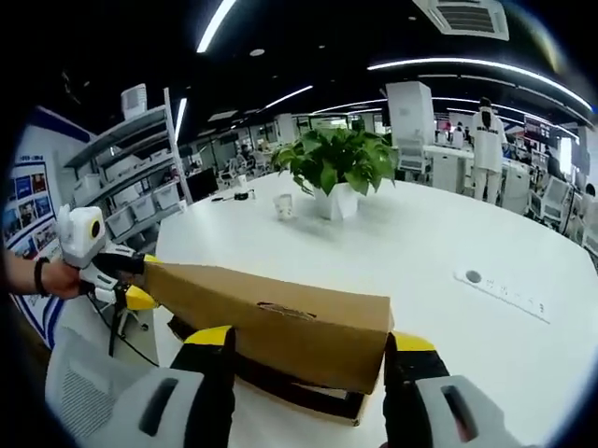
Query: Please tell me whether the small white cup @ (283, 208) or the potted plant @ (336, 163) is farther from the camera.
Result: the small white cup
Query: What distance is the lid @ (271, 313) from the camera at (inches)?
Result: around 4.1 inches
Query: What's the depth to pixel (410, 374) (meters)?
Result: around 0.060 meters
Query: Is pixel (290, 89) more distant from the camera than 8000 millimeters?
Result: nope
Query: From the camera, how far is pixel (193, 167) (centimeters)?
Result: around 514.0 centimeters
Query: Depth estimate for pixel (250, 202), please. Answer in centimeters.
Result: around 100.6 centimeters
